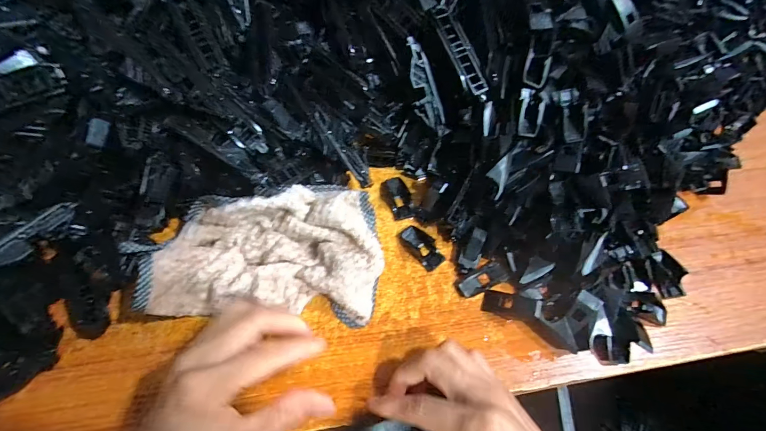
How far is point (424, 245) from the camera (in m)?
0.30
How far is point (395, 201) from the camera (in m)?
0.32
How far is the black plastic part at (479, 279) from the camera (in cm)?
28.9
